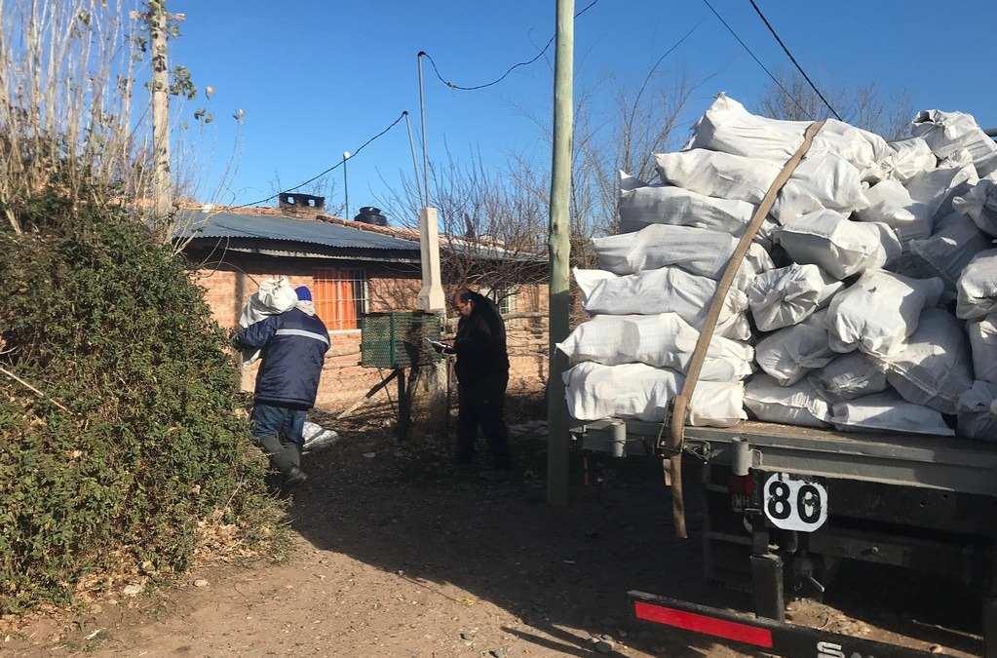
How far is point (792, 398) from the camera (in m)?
3.416
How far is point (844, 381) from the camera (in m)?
3.223
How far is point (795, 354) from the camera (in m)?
3.385
